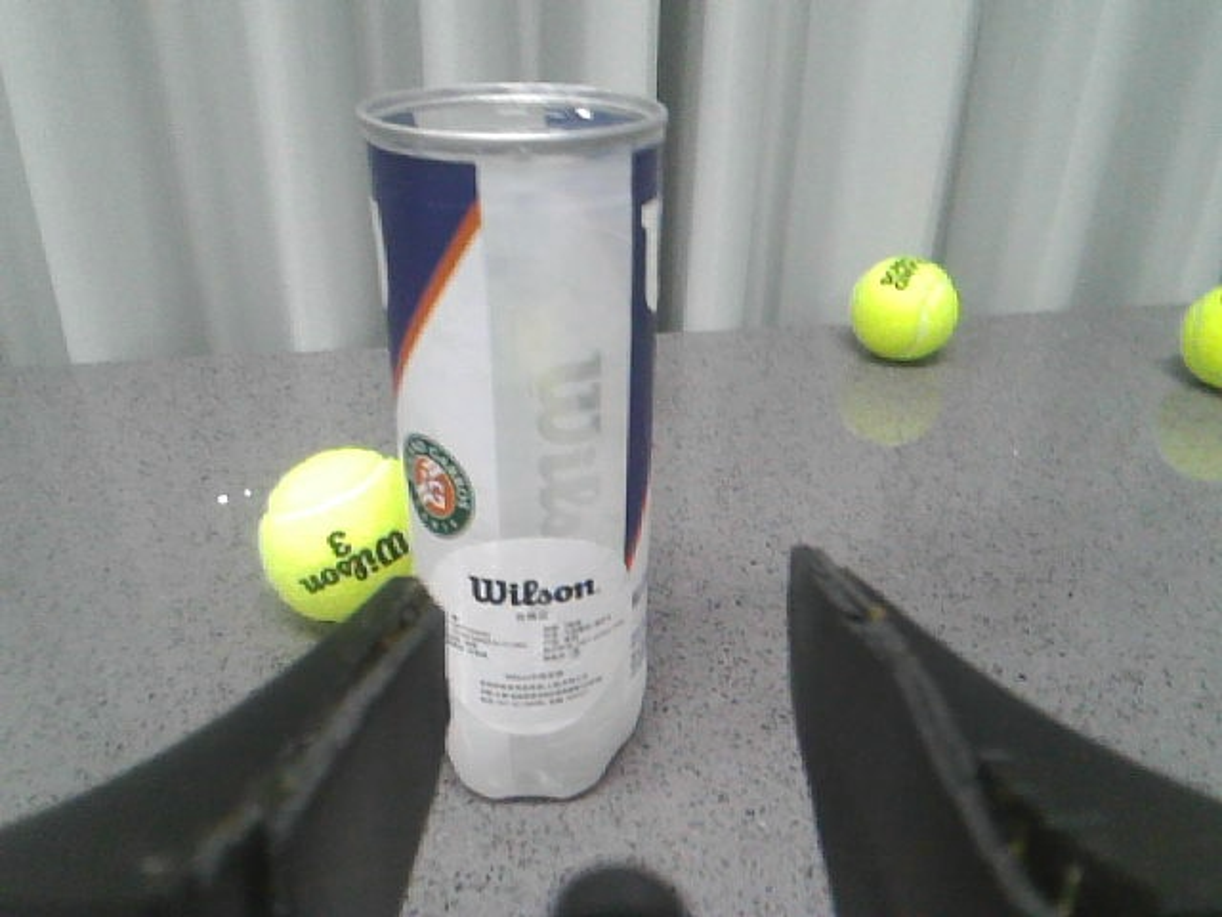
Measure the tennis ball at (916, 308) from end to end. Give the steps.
True size: about 6.3 cm
Edges: (852, 308), (957, 308)
Apparent size = 957 - 852 = 105 px
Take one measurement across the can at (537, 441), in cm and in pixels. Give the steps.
True size: about 6.8 cm
Edges: (400, 441), (650, 441)
Apparent size = 650 - 400 = 250 px
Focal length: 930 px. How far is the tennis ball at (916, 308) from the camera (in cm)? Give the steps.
Distance = focal length * true size / apparent size = 930 * 6.3 / 105 = 55.8 cm
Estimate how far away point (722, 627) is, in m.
0.376
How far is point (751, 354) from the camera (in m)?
0.622
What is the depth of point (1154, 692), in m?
0.349
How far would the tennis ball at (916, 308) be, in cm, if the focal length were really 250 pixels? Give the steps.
Distance = focal length * true size / apparent size = 250 * 6.3 / 105 = 15.0 cm
